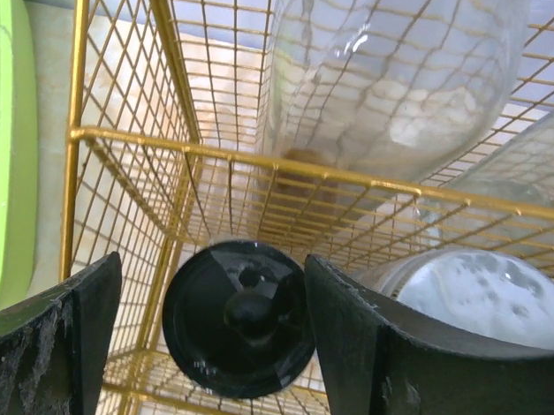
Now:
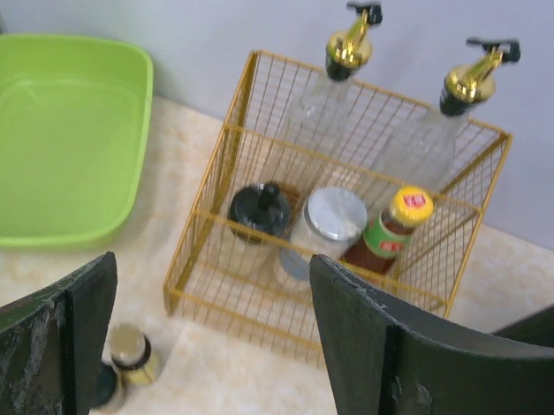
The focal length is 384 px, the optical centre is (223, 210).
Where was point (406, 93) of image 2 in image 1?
out of view
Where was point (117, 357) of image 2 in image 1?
out of view
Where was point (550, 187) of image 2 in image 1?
out of view
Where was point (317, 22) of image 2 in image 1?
out of view
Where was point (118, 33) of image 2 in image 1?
out of view
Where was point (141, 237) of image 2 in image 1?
hidden
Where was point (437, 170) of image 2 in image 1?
out of view
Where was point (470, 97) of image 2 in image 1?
out of view
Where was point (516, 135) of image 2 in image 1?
out of view
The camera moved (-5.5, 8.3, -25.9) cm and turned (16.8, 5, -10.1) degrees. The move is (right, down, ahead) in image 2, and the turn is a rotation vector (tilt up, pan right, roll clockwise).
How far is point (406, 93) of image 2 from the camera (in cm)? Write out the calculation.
In image 1: out of view, so can't triangulate
Estimated depth ~ 48.5 cm
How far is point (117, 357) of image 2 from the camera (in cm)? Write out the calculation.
In image 1: out of view, so can't triangulate
Estimated depth ~ 30.2 cm
